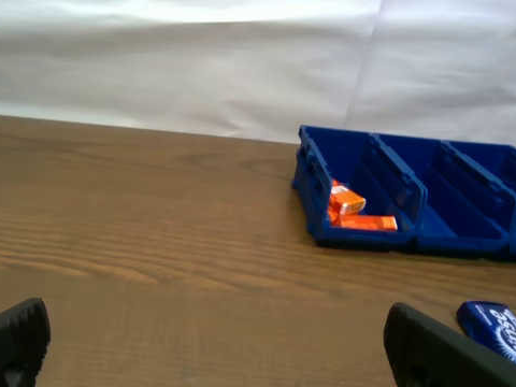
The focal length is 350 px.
Q1. How much approach distance remains between the fingertips and the tray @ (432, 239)?
A1. The gripper's remaining advance to be level with the tray is 0.244 meters.

Q2. Say the move that gets the fingers lined up with the blue pack.
A2. To line the gripper up with the blue pack, it should move 0.227 meters right and 0.145 meters down.

Q3. Quick one: lateral offset from the jaws to the tray?
A3. With respect to the gripper tips, the lateral displacement of the tray is 0.216 meters right.

Q4. For alignment with the orange candies, is a rightward move of the end effector required? Reply YES or NO.
A4. YES

